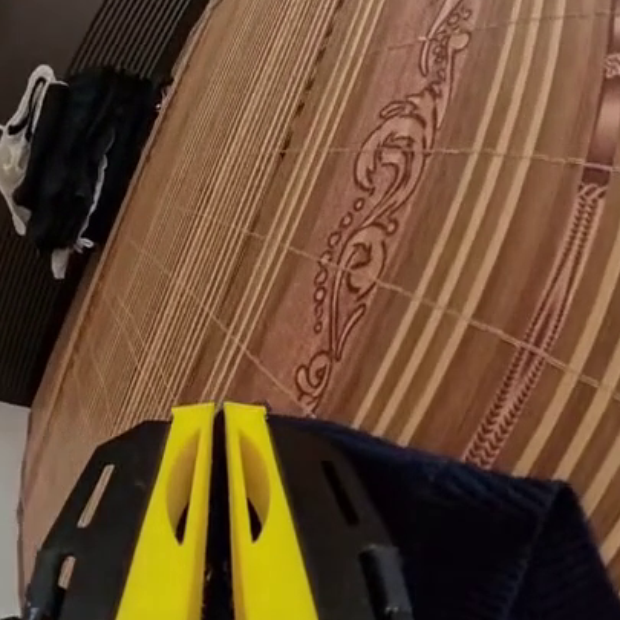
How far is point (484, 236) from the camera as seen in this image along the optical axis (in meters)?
0.204

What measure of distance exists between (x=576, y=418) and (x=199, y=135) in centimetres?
61.9

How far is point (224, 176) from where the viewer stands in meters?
0.495

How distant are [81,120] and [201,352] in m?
0.726

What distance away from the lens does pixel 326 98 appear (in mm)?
354

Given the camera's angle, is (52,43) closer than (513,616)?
No

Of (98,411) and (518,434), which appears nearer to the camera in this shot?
(518,434)

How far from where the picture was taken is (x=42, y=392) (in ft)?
3.992

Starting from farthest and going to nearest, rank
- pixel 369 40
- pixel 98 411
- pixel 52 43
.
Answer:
pixel 52 43, pixel 98 411, pixel 369 40

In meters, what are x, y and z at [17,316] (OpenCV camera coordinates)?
(-1.106, 0.001, 1.391)

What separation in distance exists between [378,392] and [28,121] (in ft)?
3.270

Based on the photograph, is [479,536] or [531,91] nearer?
[479,536]

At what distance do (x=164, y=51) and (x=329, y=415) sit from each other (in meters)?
1.595

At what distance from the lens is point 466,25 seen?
0.797 feet

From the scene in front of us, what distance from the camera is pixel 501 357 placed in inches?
7.13

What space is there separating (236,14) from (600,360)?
0.802m

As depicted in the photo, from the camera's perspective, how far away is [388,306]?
24.1 cm

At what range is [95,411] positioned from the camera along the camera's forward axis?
0.626 m

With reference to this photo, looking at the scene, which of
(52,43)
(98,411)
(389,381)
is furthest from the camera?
(52,43)

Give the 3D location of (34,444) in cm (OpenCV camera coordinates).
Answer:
(-77.9, 37.8, 101.7)

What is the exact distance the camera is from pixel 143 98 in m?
0.909

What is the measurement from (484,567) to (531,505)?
30 millimetres

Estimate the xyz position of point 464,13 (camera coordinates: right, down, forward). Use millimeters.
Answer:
(110, -196, 246)
